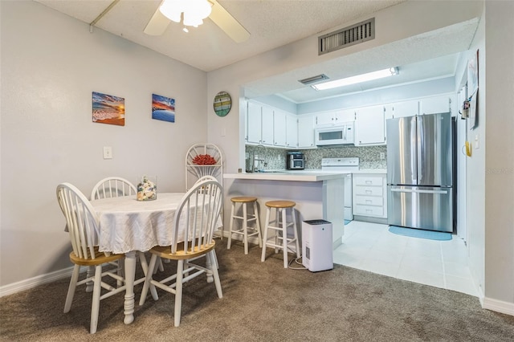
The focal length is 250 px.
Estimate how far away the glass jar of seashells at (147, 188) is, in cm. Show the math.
Edges: (145, 176), (145, 200)
True span ≈ 19.9 cm
Span in the image = 200 - 176 = 24 px
Distance from the camera = focal length · true span / span in the image = 250 · 19.9 / 24 = 207.3 cm
